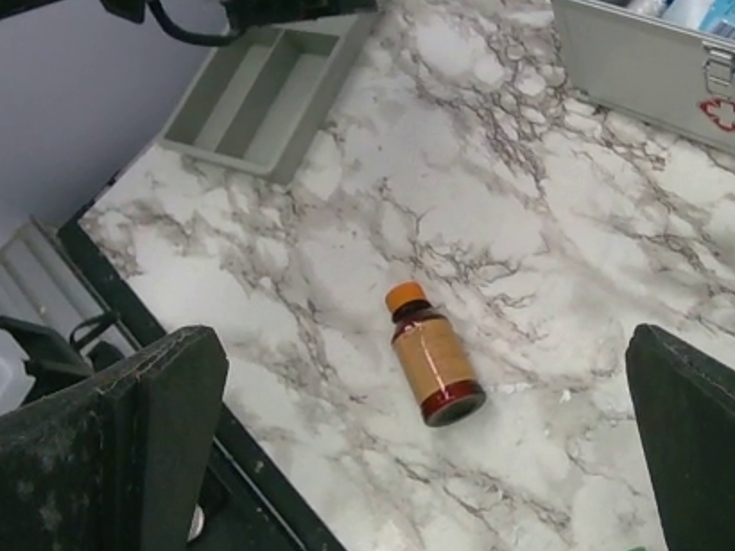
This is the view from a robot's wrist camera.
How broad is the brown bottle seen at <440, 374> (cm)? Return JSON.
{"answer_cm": 4.1}
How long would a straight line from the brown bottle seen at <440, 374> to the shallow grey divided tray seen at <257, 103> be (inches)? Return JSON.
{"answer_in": 13.5}
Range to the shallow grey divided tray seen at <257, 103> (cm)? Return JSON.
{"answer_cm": 65.8}
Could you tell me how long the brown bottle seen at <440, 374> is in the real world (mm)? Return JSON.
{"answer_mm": 104}
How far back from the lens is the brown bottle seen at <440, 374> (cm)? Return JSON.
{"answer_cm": 46.0}
